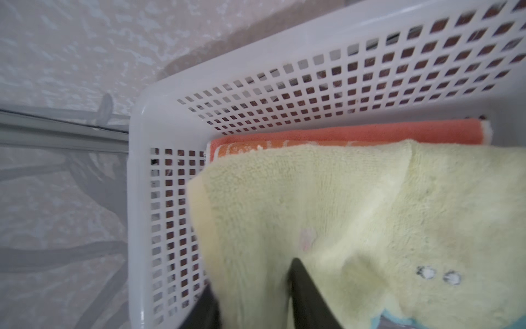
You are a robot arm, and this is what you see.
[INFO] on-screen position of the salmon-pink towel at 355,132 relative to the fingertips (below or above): above
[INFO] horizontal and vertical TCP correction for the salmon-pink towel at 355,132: right 9.0 cm, then up 3.4 cm
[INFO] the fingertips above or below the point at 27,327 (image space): above
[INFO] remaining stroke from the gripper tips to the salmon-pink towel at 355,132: 10.5 cm
